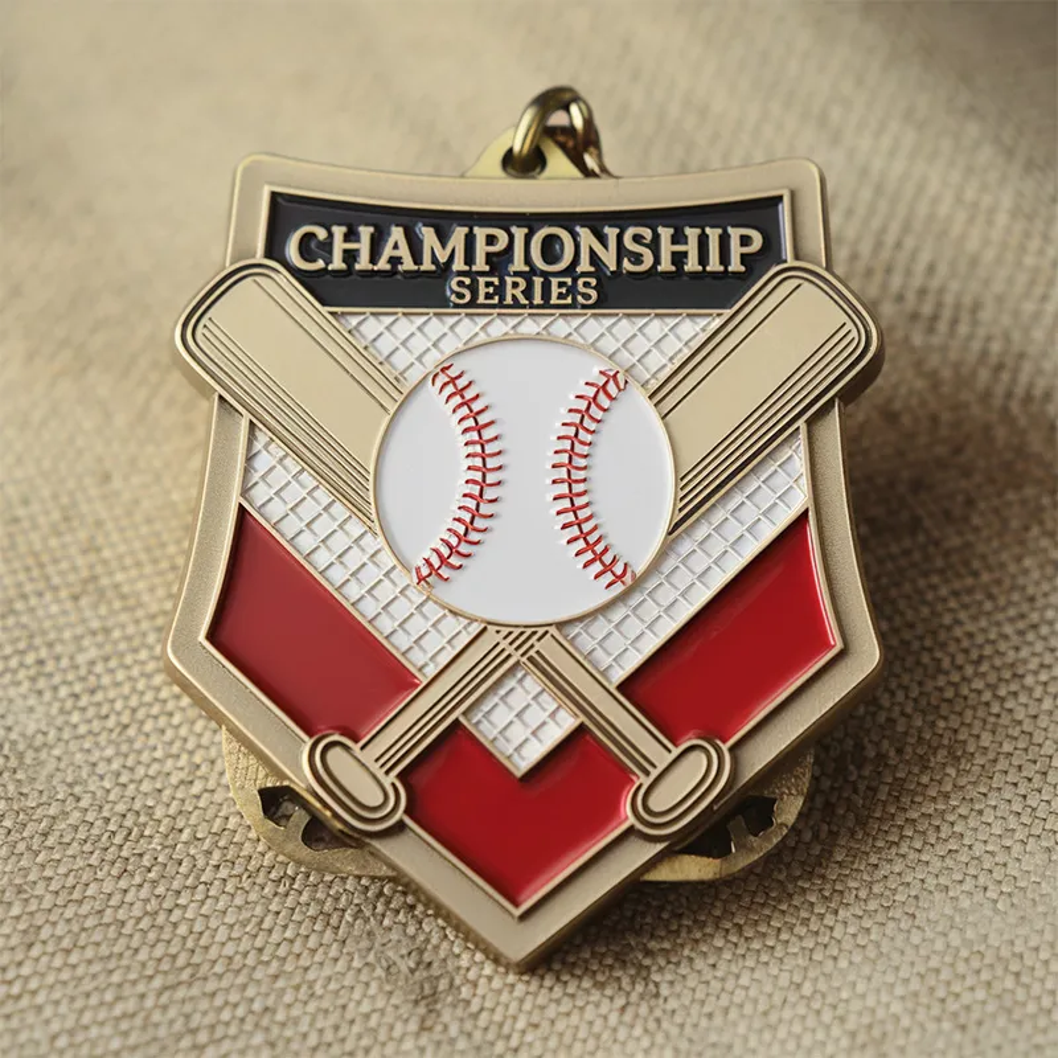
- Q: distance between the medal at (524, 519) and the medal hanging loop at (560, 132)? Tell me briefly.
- I get 4.2 cm.
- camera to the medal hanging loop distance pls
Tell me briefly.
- Close to 17.9 cm.
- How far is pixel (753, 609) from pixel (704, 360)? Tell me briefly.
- Around 2.2 cm, point to point.
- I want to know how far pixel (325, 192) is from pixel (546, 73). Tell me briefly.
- Best guess: 6.1 cm.
